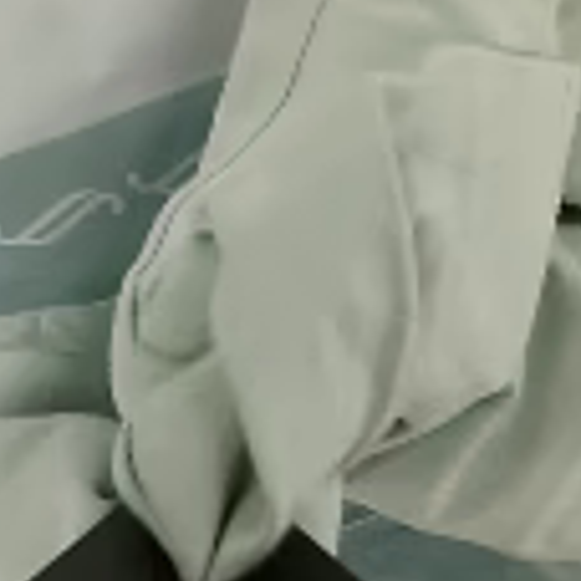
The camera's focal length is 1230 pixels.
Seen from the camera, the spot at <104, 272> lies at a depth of 29.1 cm.
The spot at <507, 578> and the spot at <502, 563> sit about 0.7 cm from each other.
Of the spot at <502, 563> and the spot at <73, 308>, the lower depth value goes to the spot at <73, 308>.
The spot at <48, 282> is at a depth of 28.7 cm.
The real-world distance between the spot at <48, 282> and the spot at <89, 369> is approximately 2.3 cm.
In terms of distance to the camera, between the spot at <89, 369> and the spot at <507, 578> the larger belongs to the spot at <507, 578>.
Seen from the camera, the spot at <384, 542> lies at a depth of 34.8 cm.
